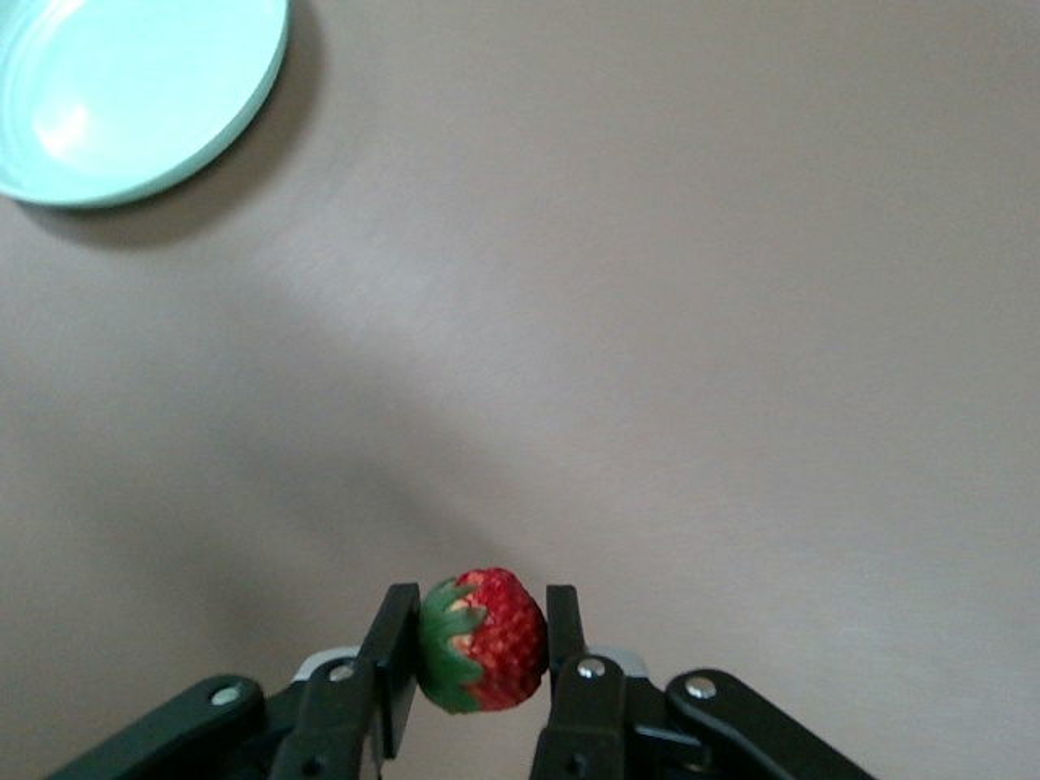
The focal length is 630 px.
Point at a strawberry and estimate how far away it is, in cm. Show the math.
Pixel: (481, 642)
Edge pixels: (483, 569), (483, 710)
Size in pixels = 710 - 569 = 141 px
Actual size ~ 2.9 cm
Depth = focal length * actual size / size in pixels = 630 * 2.9 / 141 = 13.0 cm
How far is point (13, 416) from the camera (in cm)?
30.6
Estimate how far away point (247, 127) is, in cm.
33.3
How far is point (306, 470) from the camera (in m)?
0.280
